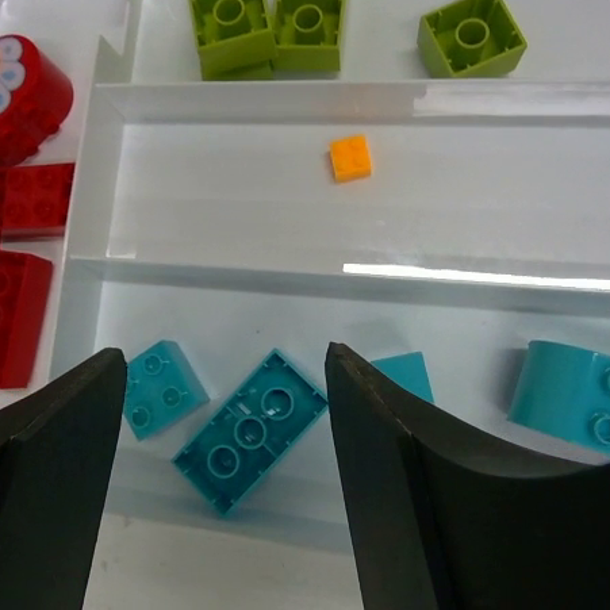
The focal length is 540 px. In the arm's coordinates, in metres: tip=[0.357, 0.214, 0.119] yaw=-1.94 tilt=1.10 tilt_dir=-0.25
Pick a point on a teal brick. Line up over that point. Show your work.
Teal brick: pixel (253, 432)
Going straight down, the gripper lands at: (270, 372)
Gap right in the picture ≈ -0.008 m
Gap up in the picture ≈ -0.023 m
Picture right, in the arm's axes = (cos(yaw), sin(yaw)) = (cos(-1.94), sin(-1.94)) = (-0.361, -0.933)
Picture up, in the arm's axes = (-sin(yaw), cos(yaw)) = (0.933, -0.361)
Move = gap right * picture right + gap up * picture up = -0.008 * (-0.361, -0.933) + (-0.023) * (0.933, -0.361) = (-0.019, 0.016) m
Target = tip + move = (0.357, 0.214) + (-0.019, 0.016) = (0.338, 0.230) m
Distance to move = sqrt((-0.019)^2 + 0.016^2) = 0.025 m
Lined up to begin with (within 0.02 m)? 0.025 >= 0.02, so no
